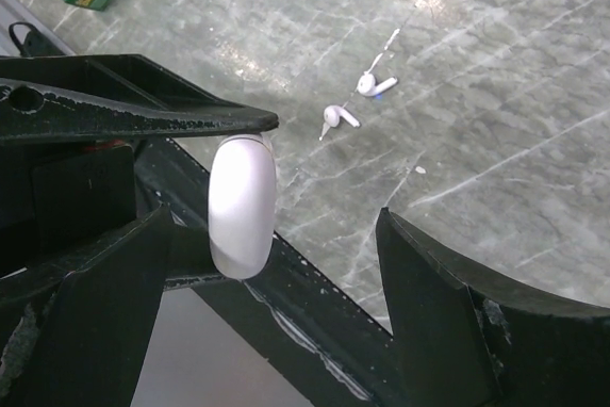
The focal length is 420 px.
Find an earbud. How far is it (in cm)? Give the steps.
Pixel: (368, 88)
Edges: (358, 83), (389, 88)
Span in the image = √((389 − 358)² + (88 − 83)²) = 31 px
Real span ≈ 2.5 cm
Depth = focal length × real span ÷ span in the image = 420 × 2.5 ÷ 31 = 33.9 cm
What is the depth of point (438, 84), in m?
0.33
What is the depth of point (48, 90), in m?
0.13
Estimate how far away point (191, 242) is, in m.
0.18
